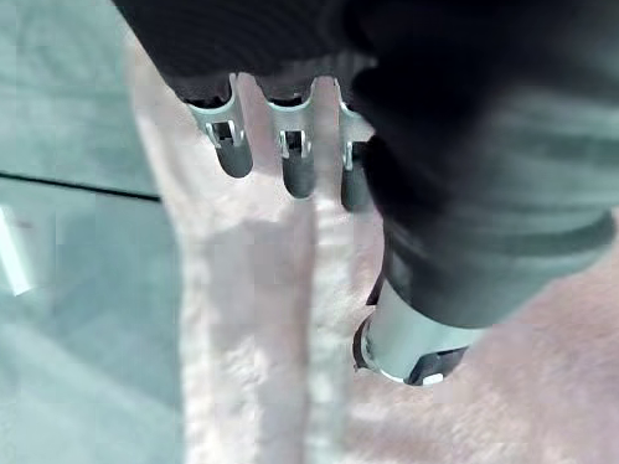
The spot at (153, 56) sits 4 inches from the camera.
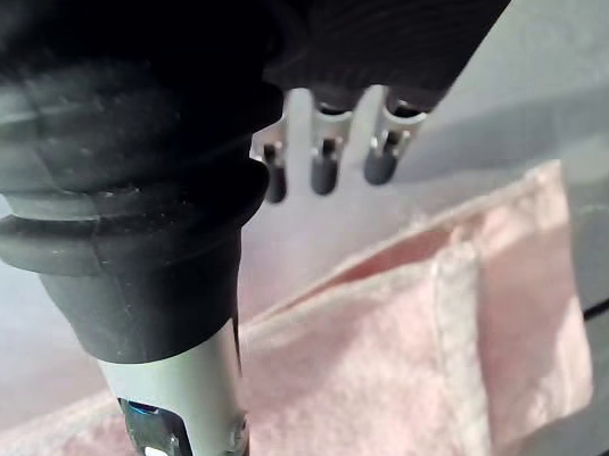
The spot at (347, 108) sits 4 inches from the camera.
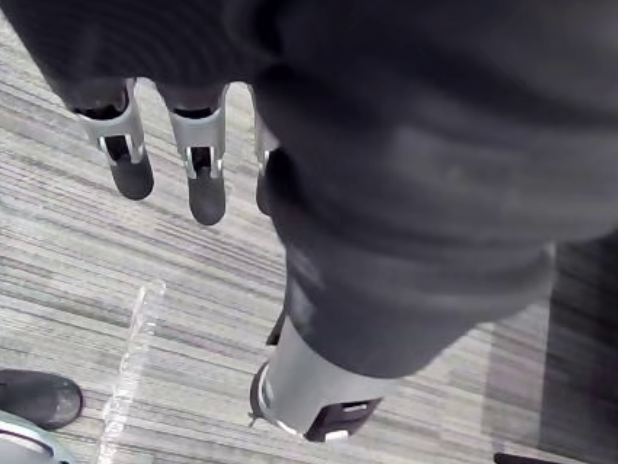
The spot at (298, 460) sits 26 inches from the camera.
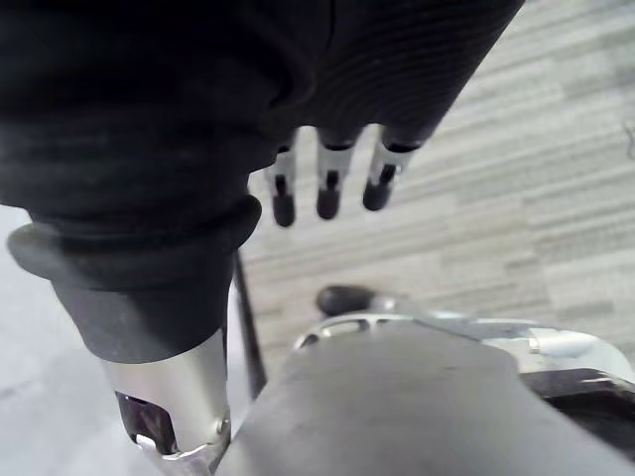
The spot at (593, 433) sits 5 inches from the camera.
